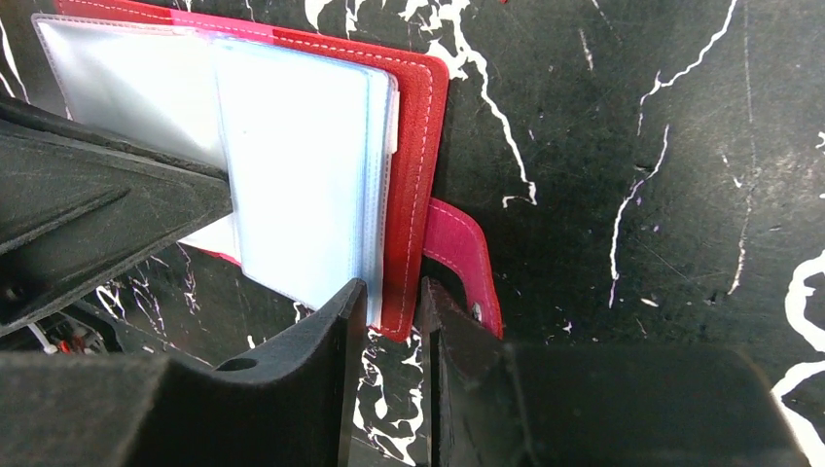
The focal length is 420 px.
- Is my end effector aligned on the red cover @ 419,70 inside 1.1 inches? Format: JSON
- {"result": false}
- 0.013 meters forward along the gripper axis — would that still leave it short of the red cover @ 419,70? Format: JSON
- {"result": true}
